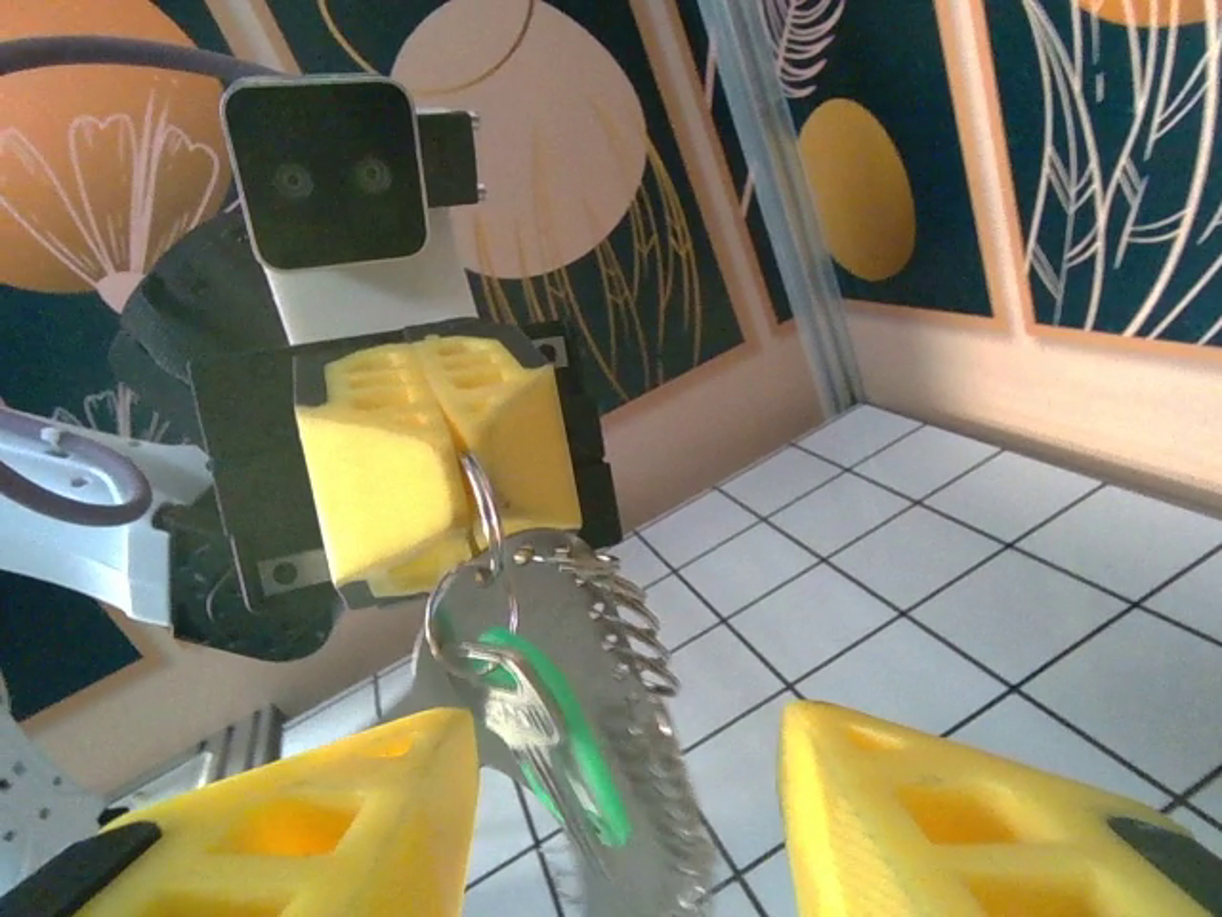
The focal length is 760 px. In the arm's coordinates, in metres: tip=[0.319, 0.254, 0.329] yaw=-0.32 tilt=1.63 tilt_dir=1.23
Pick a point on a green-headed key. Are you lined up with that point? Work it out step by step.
Green-headed key: at (573, 755)
Going straight down, the gripper lands: below the picture
Offset right in the picture ≈ -0.017 m
Offset up in the picture ≈ 0.024 m
Picture right, in the arm's axes = (cos(yaw), sin(yaw)) = (cos(-0.32), sin(-0.32)) = (0.949, -0.315)
Picture up, in the arm's axes = (-sin(yaw), cos(yaw)) = (0.315, 0.949)
Move = offset right × picture right + offset up × picture up = -0.017 × (0.949, -0.315) + 0.024 × (0.315, 0.949) = (-0.009, 0.028) m
Target = tip + move = (0.319, 0.254) + (-0.009, 0.028) = (0.310, 0.282) m
Distance to move = √((-0.009)² + 0.028²) = 0.029 m
Lined up (within 0.02 m)? 0.029 ≥ 0.02, so no
